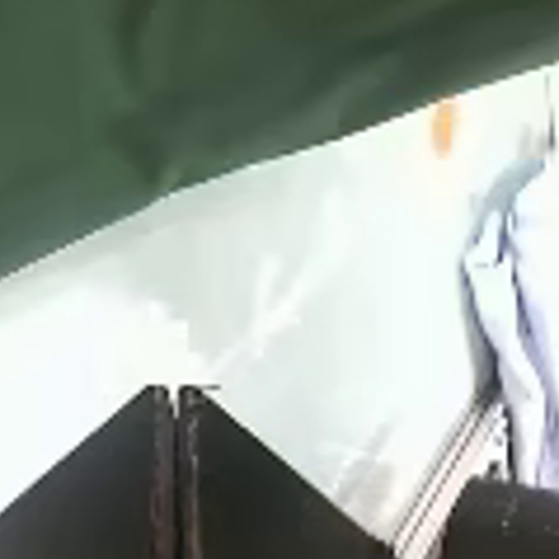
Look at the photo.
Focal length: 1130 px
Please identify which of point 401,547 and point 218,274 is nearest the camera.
Point 218,274
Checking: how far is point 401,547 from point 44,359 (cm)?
29.9 cm
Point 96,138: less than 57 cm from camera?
Yes
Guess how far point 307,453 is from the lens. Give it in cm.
50.8 cm
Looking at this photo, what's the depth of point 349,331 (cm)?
53.6 cm
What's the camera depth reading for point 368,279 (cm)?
54.9 cm
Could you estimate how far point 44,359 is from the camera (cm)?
35.0 cm
